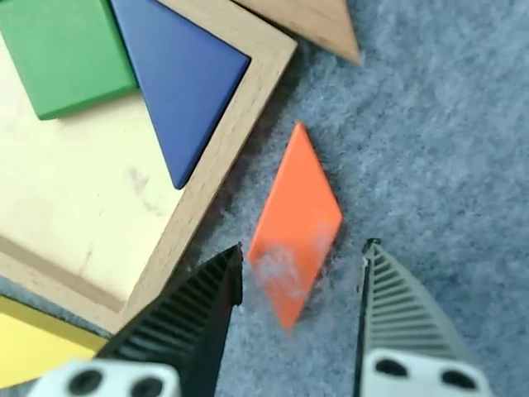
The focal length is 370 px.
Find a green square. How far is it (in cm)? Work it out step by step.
Position in the image: (64, 45)
Edges: (15, 63), (116, 28)
Size in pixels = sqrt((116 - 15)^2 + (63 - 28)^2) = 107 px
Actual size ≈ 3.4 cm
Depth = focal length * actual size / size in pixels = 370 * 3.4 / 107 = 11.8 cm
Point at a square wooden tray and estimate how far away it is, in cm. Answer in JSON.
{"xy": [97, 227], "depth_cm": 13.4}
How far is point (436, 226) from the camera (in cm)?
12.3
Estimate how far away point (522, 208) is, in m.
0.118
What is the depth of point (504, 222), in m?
0.121
